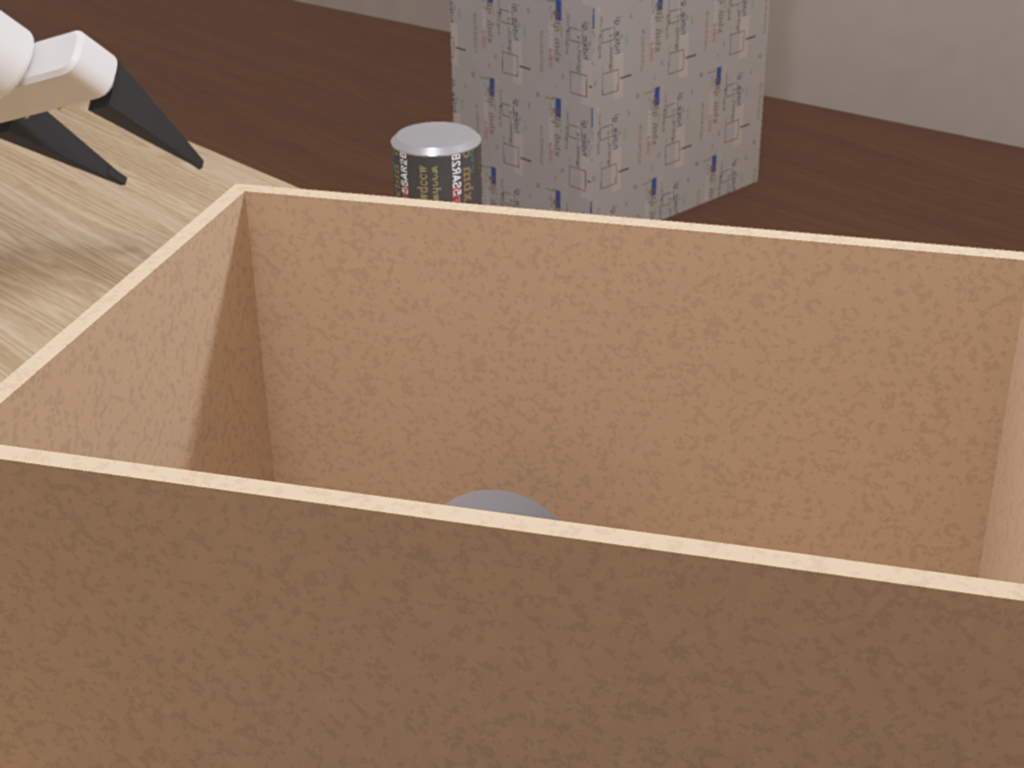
Which is closer: the spot at 105,152, the spot at 499,539? spot at 499,539
Which is closer: the spot at 887,228, the spot at 607,368? spot at 607,368
Which is closer: the spot at 360,599, the spot at 272,426? spot at 360,599
Based on this photo, what's the distance between the spot at 360,599 and the spot at 887,228 (millimetres)? Number only. 2650
